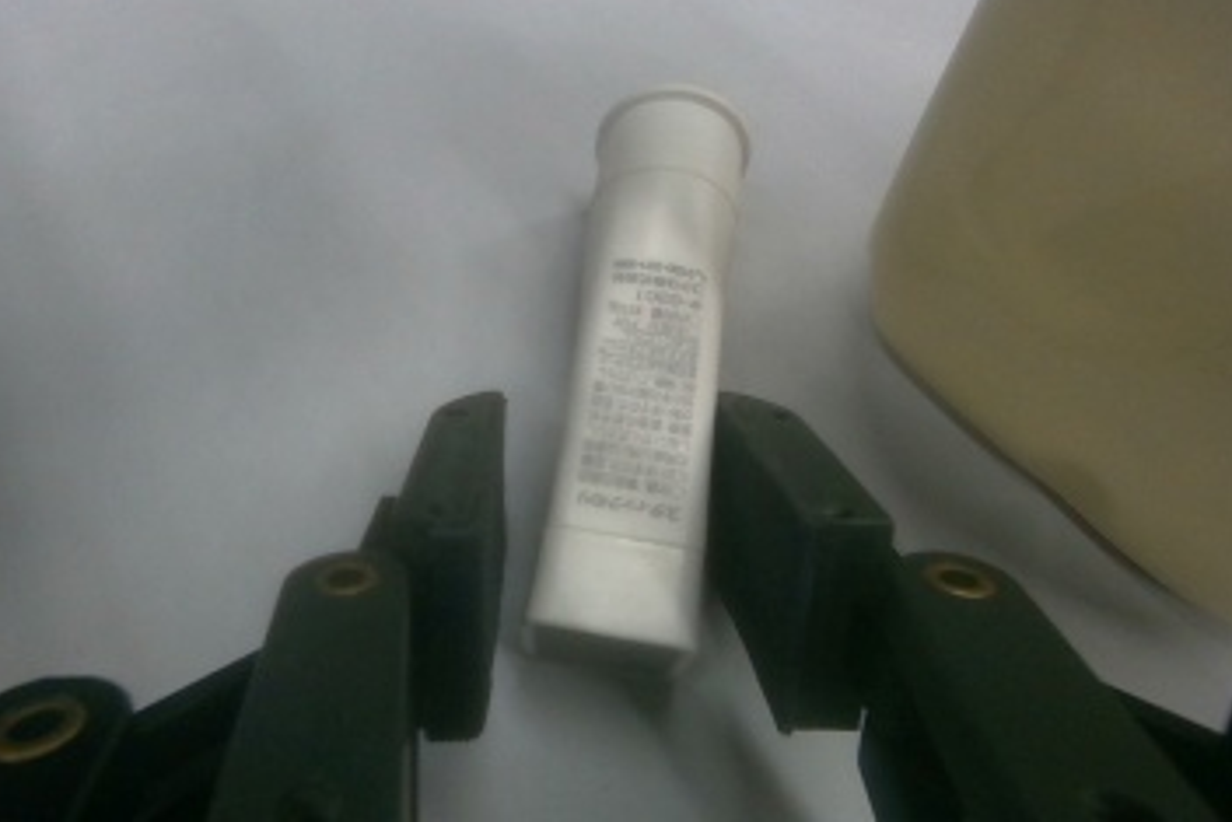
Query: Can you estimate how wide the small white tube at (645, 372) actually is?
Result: 0.7 in or so.
